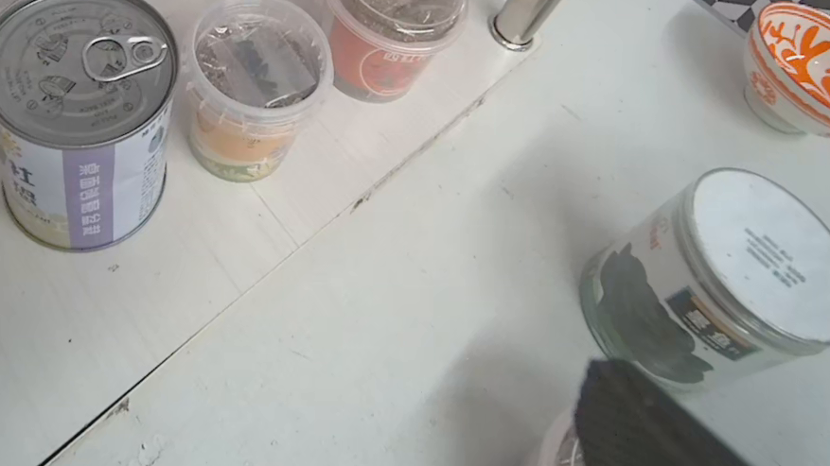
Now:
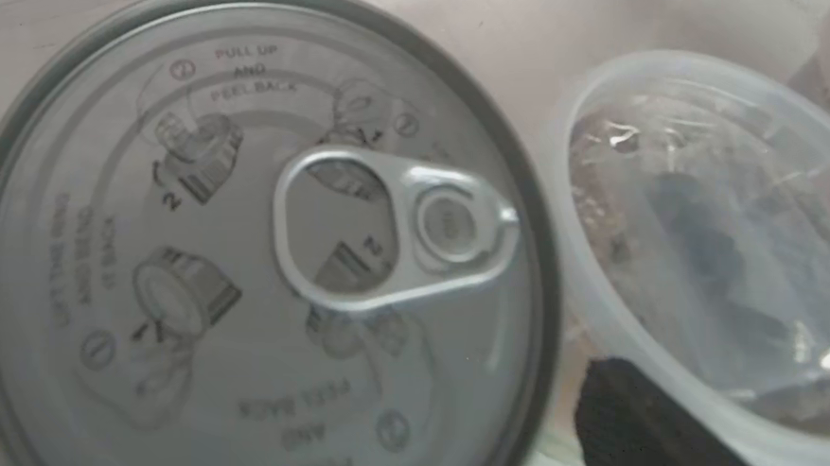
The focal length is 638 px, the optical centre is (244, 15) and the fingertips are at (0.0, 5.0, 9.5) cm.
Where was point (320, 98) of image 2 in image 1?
[95, 22]
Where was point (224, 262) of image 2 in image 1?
[68, 76]
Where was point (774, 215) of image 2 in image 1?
[281, 48]
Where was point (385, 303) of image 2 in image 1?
[122, 76]
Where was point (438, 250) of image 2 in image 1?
[140, 60]
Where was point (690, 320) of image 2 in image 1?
[245, 89]
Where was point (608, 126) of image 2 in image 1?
[216, 27]
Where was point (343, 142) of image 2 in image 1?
[105, 34]
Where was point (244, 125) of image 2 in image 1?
[67, 35]
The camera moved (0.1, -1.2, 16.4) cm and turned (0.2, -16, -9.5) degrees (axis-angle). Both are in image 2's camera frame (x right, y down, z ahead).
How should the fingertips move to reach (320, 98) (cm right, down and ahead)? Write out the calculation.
In image 1: (95, 22)
Lens distortion: small
With the camera's turn undone = (95, 22) rotated by (-0.2, 16, 9.5) degrees = (276, 15)
Parallax in y = 15 - 98 = -83 px
Pixels from centre = 15 - 15 = 0 px
Depth = (focal length * move down - pixels from centre * move ahead) / parallax = (638 * (-1.2) - 0 * 16.4) / (-83) = (-765.6 - 0) / (-83) = -765.6 / (-83) = 9.2 cm
Right of the camera = (x - centre x) * depth / focal length = (320 - 244) * 9.2 / 638 = 1.1 cm
Down from the camera = (y - centre y) * depth / focal length = (98 - 15) * 9.2 / 638 = 1.2 cm
From the fingertips = (right, down, depth) - fingertips = (1.1, 1.2, 9.2) - (0.0, 5.0, 9.5) = (1.1, -3.8, -0.3) cm
If I closed now, would that point be between the fingertips? no
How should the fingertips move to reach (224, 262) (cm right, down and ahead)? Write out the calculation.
In image 1: (68, 76)
Lens distortion: small
With the camera's turn undone = (68, 76) rotated by (-0.2, 16, 9.5) degrees = (242, 62)
Parallax in y = 62 - 262 = -200 px
Pixels from centre = 62 - 15 = 47 px
Depth = (focal length * move down - pixels from centre * move ahead) / parallax = (638 * (-1.2) - 47 * 16.4) / (-200) = (-765.6 - 770.8) / (-200) = -1536.4 / (-200) = 7.7 cm
Right of the camera: about -0.3 cm
Down from the camera: about 2.8 cm
From the fingertips = (right, down, depth) - fingertips = (-0.3, 2.8, 7.7) - (0.0, 5.0, 9.5) = (-0.3, -2.2, -1.8) cm
If I closed now, would that point be between the fingertips? no
